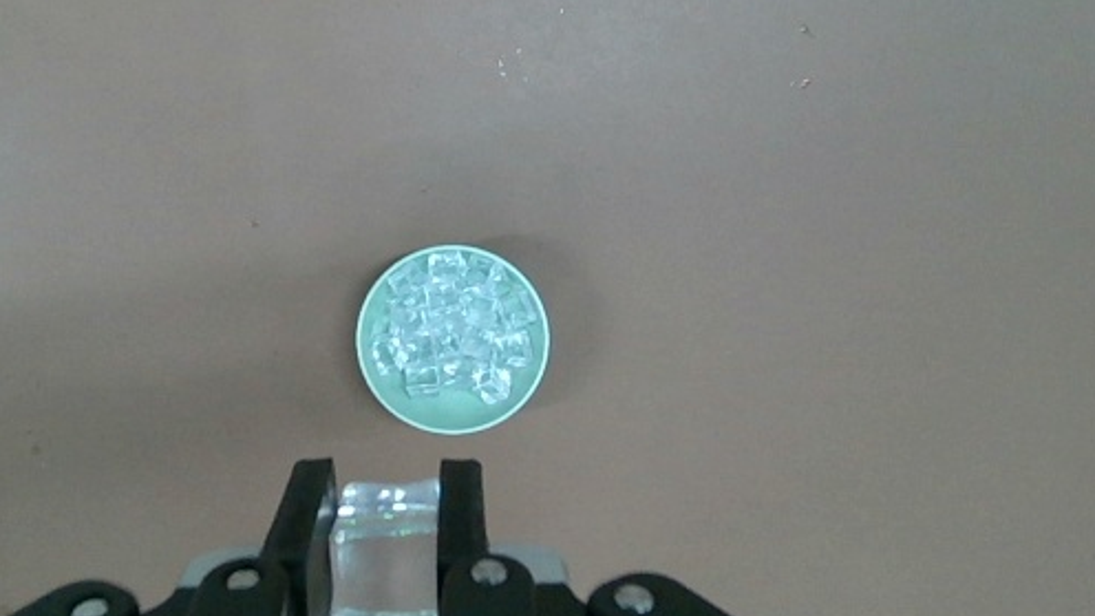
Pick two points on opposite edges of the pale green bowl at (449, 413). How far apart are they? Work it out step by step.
Physical span ≈ 13.5 cm
Edge pixels: (356, 340), (548, 340)
Span in the image = 548 - 356 = 192 px
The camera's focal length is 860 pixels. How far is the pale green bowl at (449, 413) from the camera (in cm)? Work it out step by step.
Depth = focal length · physical span / span in the image = 860 · 13.5 / 192 = 60.5 cm
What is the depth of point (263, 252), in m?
0.645
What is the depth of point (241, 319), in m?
0.650
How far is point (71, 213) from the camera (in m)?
0.646
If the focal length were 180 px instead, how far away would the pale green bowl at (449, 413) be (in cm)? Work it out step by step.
Depth = focal length · physical span / span in the image = 180 · 13.5 / 192 = 12.7 cm
